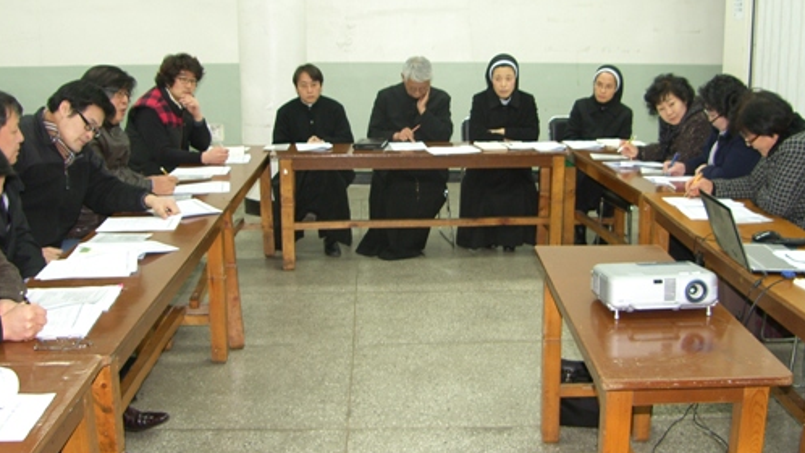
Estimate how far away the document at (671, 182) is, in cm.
432.7
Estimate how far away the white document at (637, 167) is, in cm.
475.8
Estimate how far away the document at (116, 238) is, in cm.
323.2
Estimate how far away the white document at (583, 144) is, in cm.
553.3
